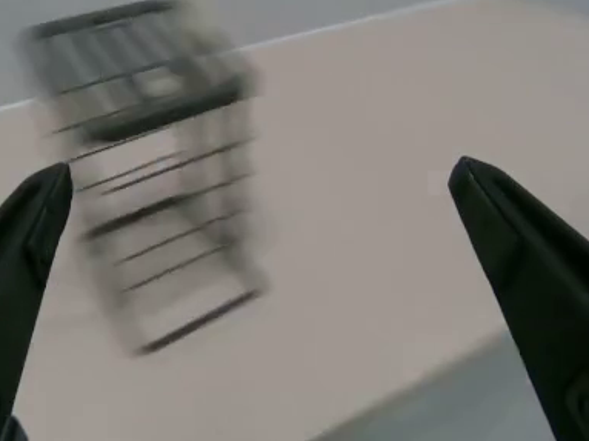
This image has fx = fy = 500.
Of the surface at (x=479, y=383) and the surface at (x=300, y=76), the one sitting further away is the surface at (x=300, y=76).
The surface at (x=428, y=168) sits 52.6 cm from the camera.
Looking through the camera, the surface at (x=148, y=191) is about 48.2 cm away.
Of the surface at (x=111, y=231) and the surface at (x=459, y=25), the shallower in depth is the surface at (x=111, y=231).
